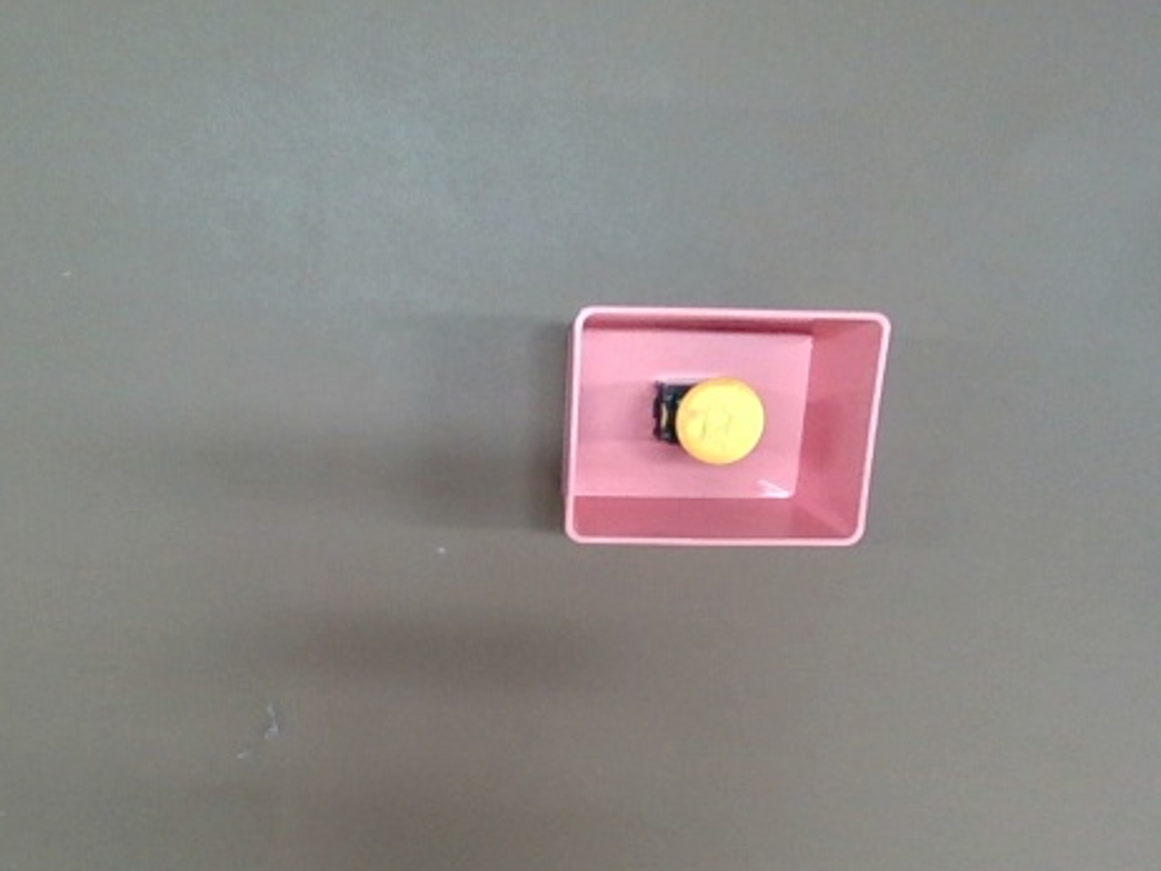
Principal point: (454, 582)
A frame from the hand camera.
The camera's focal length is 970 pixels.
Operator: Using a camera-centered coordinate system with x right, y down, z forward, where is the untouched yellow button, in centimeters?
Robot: (12.2, -7.6, 43.5)
